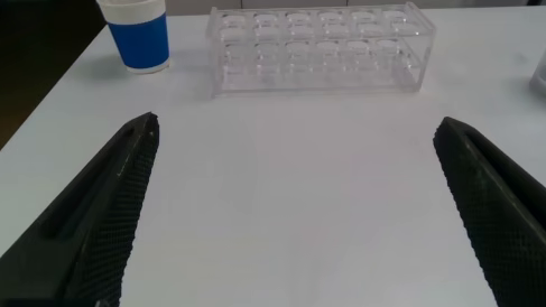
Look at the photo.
**Taking pixel (191,305) as the closer one, how much farther is pixel (30,27)?
1. 2.173 m 2. 1.107 m**
1. 2.173 m

**Taking pixel (265,176) as the closer one, how much farther is pixel (517,67)?
1. 0.134 m 2. 0.618 m 3. 0.287 m**
1. 0.134 m

**Taking pixel (248,281) as the closer one, how much farther is pixel (77,114)?
1. 0.375 m 2. 0.144 m 3. 0.089 m 4. 0.232 m**
2. 0.144 m

